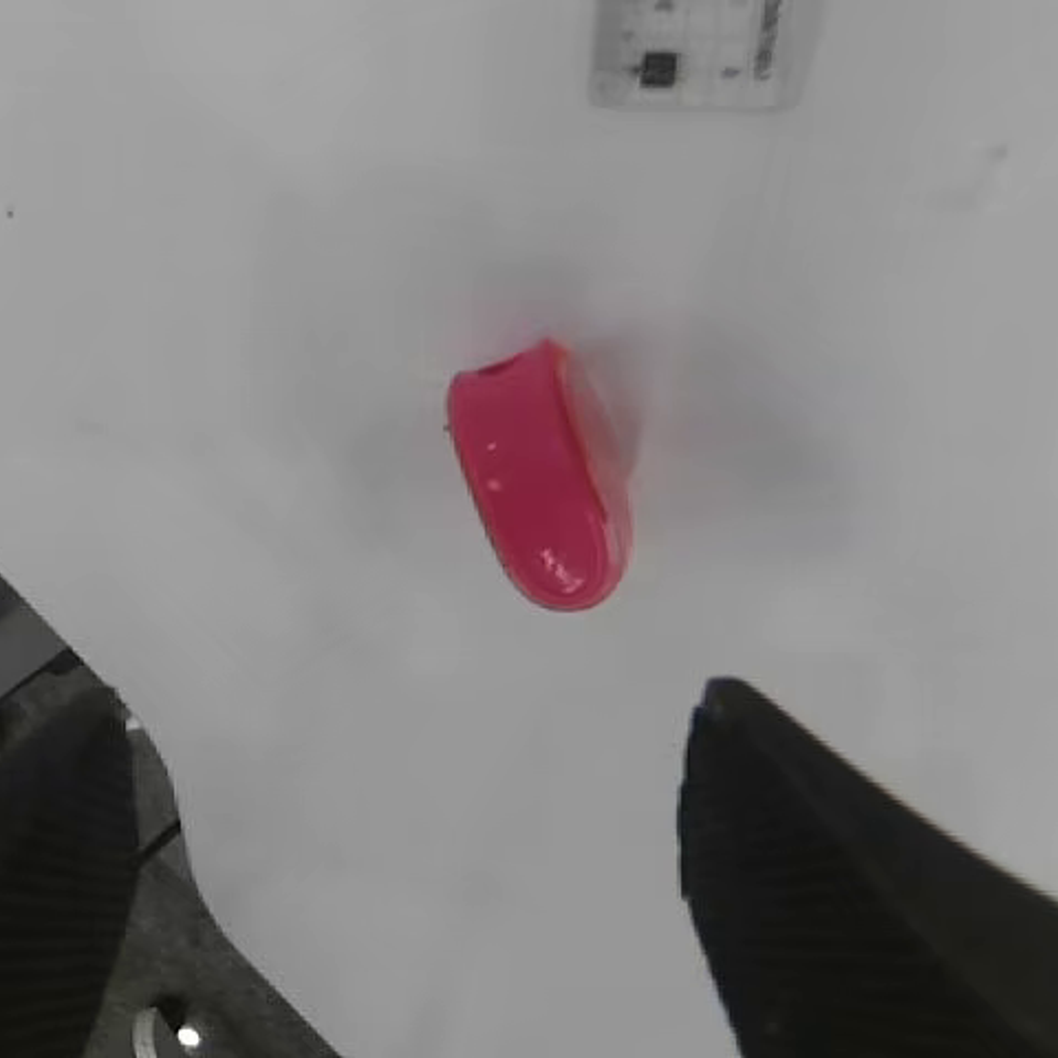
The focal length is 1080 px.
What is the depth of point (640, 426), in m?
0.191
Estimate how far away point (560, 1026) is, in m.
0.247
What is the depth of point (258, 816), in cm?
23.8
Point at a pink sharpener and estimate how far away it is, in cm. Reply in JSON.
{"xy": [536, 450], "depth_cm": 16.0}
